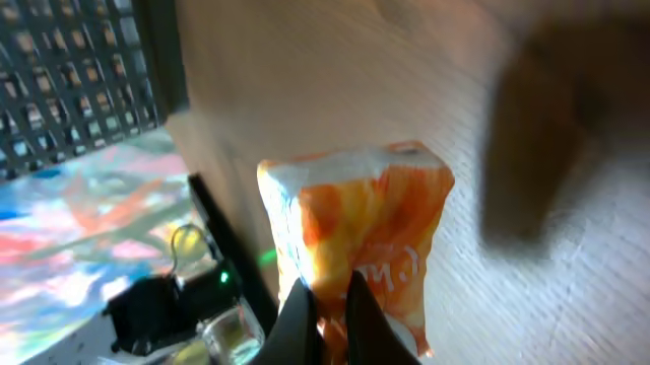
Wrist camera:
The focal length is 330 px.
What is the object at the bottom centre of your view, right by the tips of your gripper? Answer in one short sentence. It is a shiny orange and white packet.
Along the viewing direction, how far away is the close packet @ (356, 223)? A rough figure will do. Roughly 0.08 m from the viewpoint.
Depth reading at point (589, 344)? A rough figure will do. About 0.10 m.
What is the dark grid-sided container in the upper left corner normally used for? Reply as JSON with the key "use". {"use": "holding or carrying items"}
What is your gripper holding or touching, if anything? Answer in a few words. An orange and white packet.
